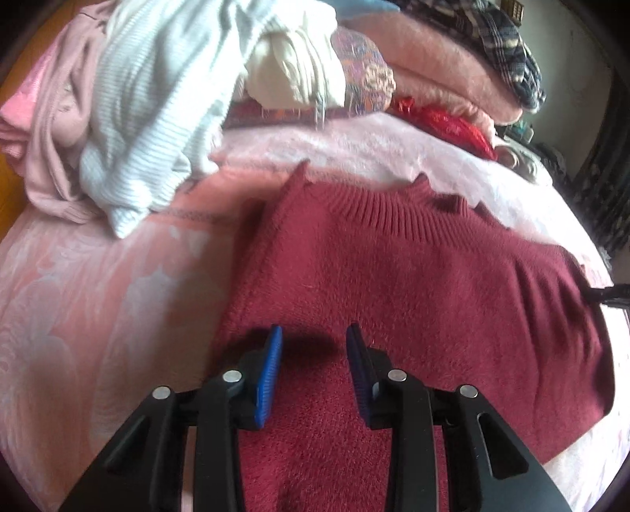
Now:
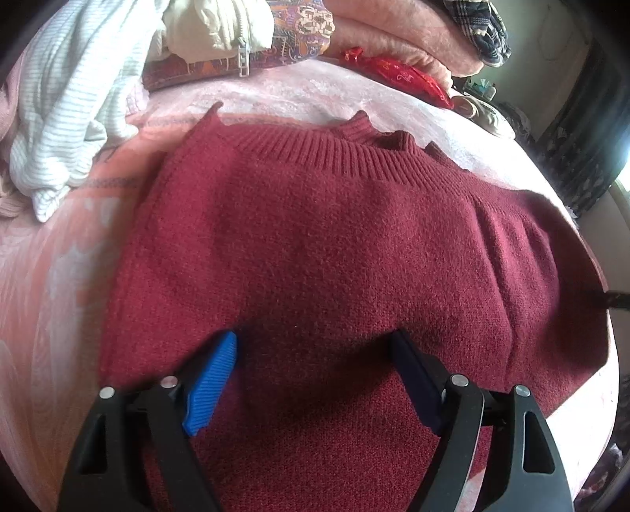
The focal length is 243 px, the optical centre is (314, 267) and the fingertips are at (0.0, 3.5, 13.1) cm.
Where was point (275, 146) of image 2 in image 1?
[358, 210]
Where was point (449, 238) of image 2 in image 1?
[494, 295]
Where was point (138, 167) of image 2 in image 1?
[224, 206]
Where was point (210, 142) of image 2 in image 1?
[306, 200]
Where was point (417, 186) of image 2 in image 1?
[471, 250]
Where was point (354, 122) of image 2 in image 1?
[417, 185]
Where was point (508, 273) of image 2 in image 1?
[539, 324]
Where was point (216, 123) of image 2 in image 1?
[305, 180]
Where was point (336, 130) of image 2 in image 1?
[402, 193]
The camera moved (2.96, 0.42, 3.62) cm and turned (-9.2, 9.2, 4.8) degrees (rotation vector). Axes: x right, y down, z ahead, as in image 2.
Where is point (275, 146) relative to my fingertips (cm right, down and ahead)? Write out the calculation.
Match in image 1: (358, 210)
Lens distortion: too large to triangulate
Depth by eye ≈ 16.3 cm
Right of the camera ≈ -2.9 cm
Down from the camera ≈ -9.0 cm
From the fingertips = (right, down, depth) − fingertips = (-2.9, -9.0, 16.3) − (0.0, 3.5, 13.1) = (-2.9, -12.5, 3.2) cm
Between the fingers? no
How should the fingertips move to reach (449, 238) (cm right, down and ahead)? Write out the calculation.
Match in image 1: (494, 295)
Lens distortion: too large to triangulate
Depth by eye ≈ 14.7 cm
Right of the camera ≈ 9.3 cm
Down from the camera ≈ -2.0 cm
From the fingertips = (right, down, depth) − fingertips = (9.3, -2.0, 14.7) − (0.0, 3.5, 13.1) = (9.3, -5.5, 1.6) cm
Between the fingers? no
